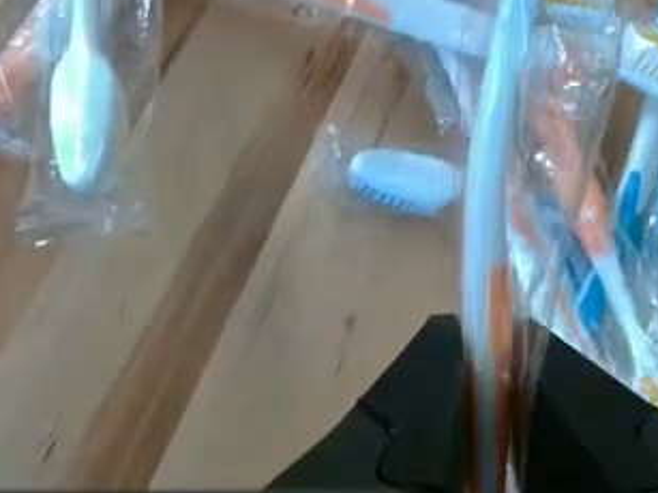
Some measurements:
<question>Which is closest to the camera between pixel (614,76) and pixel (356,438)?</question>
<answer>Pixel (356,438)</answer>
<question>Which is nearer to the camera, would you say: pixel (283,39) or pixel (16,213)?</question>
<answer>Pixel (16,213)</answer>
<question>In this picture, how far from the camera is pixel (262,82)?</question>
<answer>20.5 centimetres</answer>
